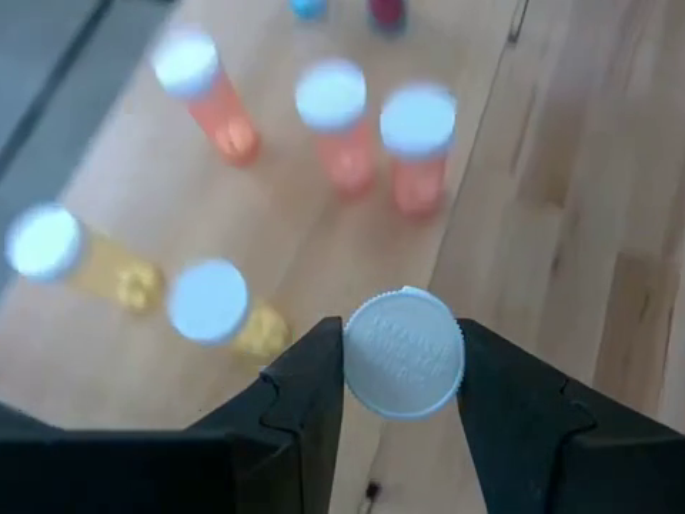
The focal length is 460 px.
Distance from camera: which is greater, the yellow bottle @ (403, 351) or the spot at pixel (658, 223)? The spot at pixel (658, 223).
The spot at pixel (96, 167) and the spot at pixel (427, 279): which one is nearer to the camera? The spot at pixel (427, 279).
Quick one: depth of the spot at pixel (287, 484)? 5.0 centimeters.
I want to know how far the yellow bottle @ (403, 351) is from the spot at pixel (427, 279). 11.1 centimeters.
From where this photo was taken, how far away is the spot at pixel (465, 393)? 9.2 centimeters.
